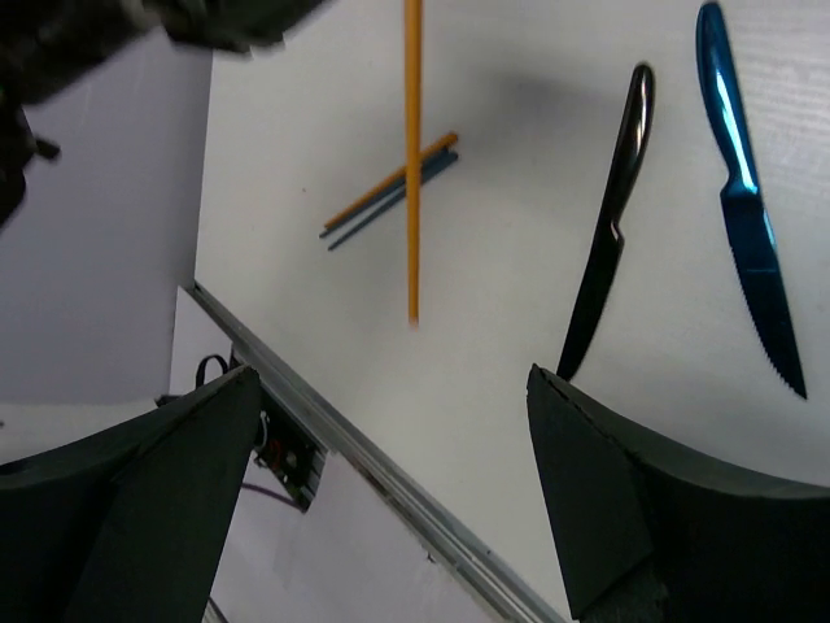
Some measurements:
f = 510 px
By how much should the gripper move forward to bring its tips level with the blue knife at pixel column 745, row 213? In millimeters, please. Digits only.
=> 135
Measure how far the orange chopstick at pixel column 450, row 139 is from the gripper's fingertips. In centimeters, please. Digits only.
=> 30.2
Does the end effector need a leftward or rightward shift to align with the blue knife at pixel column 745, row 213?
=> right
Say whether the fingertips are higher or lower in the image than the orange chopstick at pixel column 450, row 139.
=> lower
